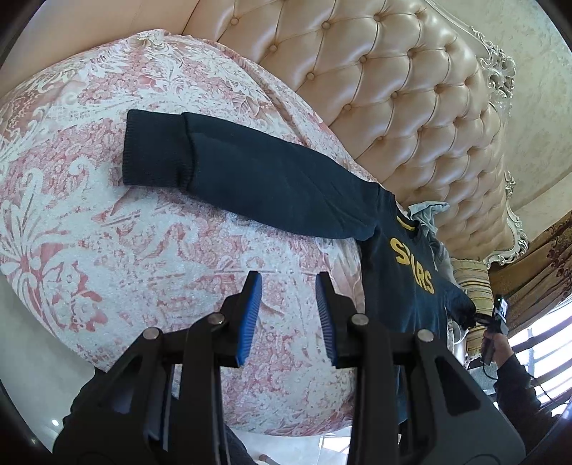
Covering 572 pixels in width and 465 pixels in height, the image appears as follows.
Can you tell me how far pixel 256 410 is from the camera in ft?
0.437

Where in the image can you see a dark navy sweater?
[286, 186]

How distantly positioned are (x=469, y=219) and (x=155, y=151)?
3.621ft

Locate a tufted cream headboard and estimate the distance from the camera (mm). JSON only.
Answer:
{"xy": [393, 89], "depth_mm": 481}

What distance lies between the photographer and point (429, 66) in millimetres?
411

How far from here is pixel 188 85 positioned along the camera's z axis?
0.784 feet

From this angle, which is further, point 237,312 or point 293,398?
point 293,398

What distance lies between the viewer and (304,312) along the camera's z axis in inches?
8.66

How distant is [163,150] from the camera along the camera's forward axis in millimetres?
141

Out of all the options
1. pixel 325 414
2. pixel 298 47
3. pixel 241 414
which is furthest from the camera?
pixel 298 47

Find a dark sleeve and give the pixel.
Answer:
(462, 305)

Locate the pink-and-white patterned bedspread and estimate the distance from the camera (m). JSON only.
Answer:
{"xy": [107, 214], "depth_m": 0.116}

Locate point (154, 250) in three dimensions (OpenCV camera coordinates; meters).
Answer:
(-0.095, 0.017, 0.135)

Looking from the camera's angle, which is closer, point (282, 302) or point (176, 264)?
point (176, 264)

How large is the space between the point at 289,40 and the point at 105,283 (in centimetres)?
60.5

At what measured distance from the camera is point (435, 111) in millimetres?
514

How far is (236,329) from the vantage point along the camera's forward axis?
0.076m

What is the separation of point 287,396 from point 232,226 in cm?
16.8

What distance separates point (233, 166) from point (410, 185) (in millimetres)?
703

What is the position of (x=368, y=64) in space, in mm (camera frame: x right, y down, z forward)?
(210, -426, 439)

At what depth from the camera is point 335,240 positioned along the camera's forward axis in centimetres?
30.2
